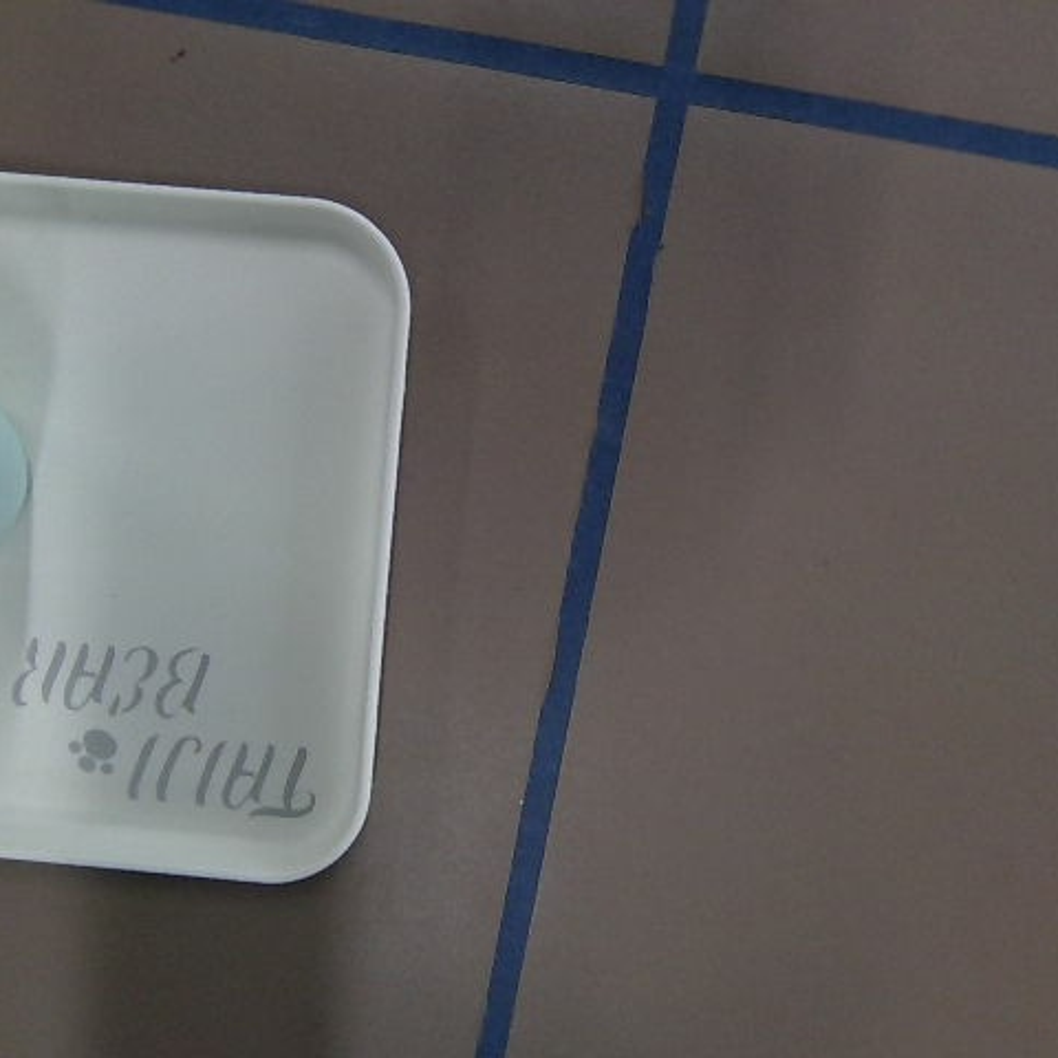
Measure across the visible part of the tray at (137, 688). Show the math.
Actual size ≈ 22.3 cm
Opposite edges: (39, 859), (93, 182)
Apparent size = √((93 - 39)² + (859 - 182)²) = 679 px
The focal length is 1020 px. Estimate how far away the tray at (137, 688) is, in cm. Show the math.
Depth = focal length × actual size / apparent size = 1020 × 22.3 / 679 = 33.5 cm
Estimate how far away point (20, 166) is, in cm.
33.1
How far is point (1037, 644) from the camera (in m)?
0.340
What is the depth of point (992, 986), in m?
0.350
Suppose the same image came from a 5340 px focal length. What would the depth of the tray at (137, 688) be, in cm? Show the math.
Depth = focal length × actual size / apparent size = 5340 × 22.3 / 679 = 175.4 cm
